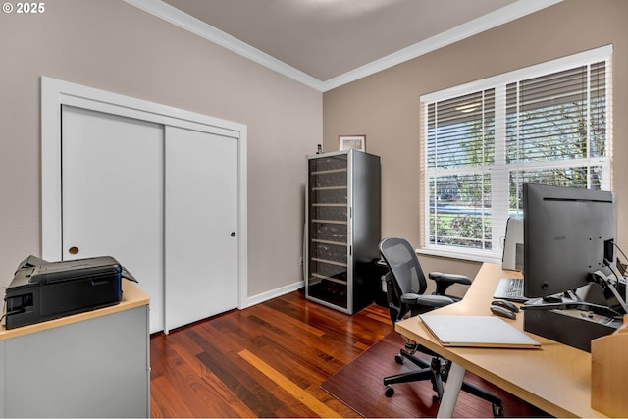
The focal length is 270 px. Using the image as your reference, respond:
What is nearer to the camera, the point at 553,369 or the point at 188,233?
the point at 553,369

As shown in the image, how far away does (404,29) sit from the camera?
8.67ft

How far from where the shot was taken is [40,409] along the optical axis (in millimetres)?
996

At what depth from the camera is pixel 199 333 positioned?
2.51m

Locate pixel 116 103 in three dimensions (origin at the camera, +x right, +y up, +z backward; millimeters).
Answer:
(-1558, 835, -2125)

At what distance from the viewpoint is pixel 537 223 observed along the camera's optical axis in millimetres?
873

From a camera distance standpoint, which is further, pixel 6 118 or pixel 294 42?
pixel 294 42

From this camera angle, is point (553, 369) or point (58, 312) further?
point (58, 312)

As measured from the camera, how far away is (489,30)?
8.20 feet

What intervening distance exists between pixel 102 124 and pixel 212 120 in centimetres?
90

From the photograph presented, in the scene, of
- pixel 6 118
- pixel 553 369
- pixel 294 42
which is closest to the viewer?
pixel 553 369

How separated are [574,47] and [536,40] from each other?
0.91 feet

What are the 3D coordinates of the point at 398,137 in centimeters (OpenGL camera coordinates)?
(99, 84, -315)

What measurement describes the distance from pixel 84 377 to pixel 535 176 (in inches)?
128

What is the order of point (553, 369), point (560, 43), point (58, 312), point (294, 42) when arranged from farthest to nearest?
1. point (294, 42)
2. point (560, 43)
3. point (58, 312)
4. point (553, 369)

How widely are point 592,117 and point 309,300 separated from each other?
3112mm

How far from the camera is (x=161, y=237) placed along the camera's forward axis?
2486mm

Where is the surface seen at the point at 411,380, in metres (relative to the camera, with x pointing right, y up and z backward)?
(0.61, -1.07, -1.69)

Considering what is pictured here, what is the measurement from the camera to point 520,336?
97 cm

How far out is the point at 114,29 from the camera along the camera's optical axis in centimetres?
212

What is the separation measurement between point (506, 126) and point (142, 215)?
3363 mm

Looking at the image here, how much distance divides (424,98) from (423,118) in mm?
201

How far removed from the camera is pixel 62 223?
6.41 ft
